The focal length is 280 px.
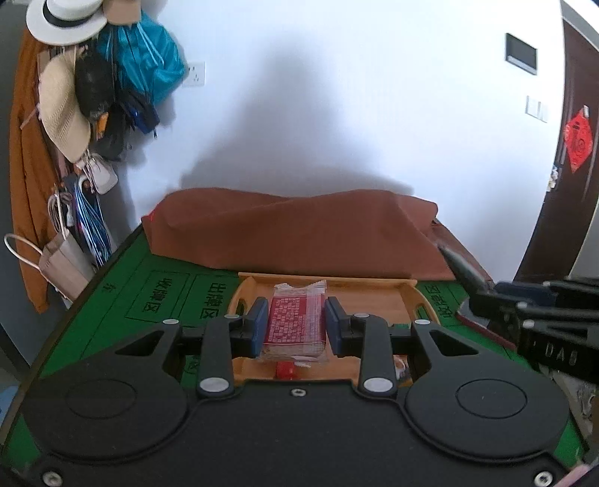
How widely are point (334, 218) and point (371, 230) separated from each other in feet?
0.321

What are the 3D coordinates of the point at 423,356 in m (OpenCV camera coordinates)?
(0.038, 0.036, 0.073)

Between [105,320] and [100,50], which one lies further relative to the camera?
[100,50]

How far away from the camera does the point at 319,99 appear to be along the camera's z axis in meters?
0.906

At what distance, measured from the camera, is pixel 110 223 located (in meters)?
1.125

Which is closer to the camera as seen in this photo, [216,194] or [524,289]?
[524,289]

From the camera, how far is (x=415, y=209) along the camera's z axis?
0.772 meters

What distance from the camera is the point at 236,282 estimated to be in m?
0.585

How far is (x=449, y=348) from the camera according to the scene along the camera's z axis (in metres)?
0.080

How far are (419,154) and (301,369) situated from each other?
3.061 feet

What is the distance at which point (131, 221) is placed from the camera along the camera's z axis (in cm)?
112.7

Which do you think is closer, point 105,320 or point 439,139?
point 105,320

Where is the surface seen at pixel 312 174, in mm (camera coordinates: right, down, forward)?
(52, -235, 1039)

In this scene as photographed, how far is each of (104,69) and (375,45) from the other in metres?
0.889

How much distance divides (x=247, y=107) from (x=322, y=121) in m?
0.274

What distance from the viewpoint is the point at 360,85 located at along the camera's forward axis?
878mm

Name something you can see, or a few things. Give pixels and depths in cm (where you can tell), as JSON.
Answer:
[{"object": "wooden tray", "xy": [374, 296], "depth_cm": 54.7}, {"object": "green mahjong table", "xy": [124, 300], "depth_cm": 49.5}, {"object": "small red snack", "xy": [286, 370], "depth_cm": 35.5}, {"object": "straw hat", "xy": [75, 112], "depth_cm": 53.0}, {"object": "red-and-white patterned snack packet", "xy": [294, 322], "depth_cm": 12.8}, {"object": "dark door", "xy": [577, 150]}]

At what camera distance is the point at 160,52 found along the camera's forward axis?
686 mm
